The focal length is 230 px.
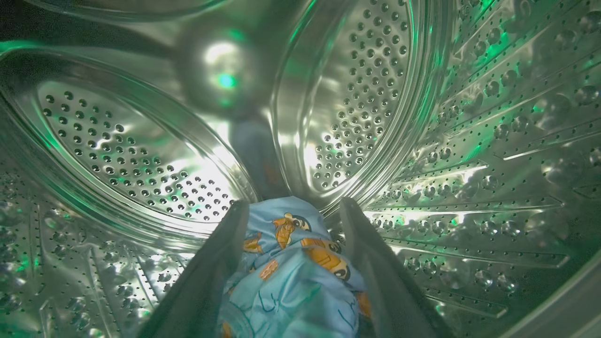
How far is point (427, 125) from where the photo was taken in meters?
0.26

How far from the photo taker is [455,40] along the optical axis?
0.732 ft

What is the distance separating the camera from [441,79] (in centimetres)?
24.3
